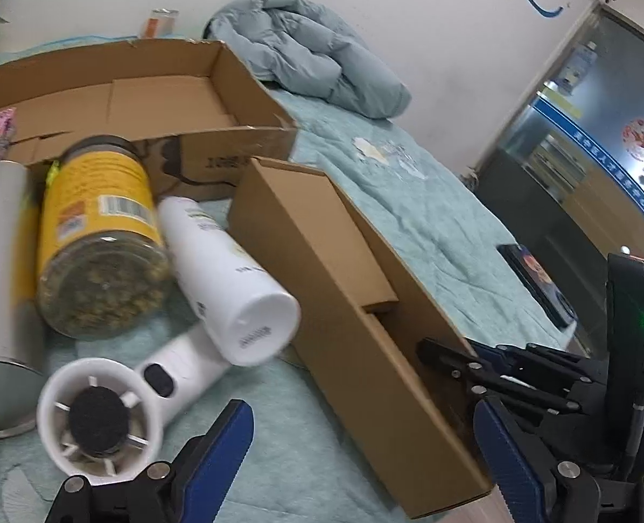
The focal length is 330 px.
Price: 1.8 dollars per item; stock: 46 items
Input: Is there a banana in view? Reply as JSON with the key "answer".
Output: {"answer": "no"}
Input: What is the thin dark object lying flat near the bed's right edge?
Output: It looks like a smartphone.
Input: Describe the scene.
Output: Several containers and open cardboard boxes lie on a bed with a pale green cover. A bunched-up grey-blue quilt sits by the wall, and a phone lies near the edge on the right. Black gripper parts with blue pads show at the bottom of the view.
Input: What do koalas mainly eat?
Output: Eucalyptus leaves
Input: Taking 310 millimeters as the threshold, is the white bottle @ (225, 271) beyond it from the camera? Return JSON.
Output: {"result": false}
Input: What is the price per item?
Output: 1.8 dollars
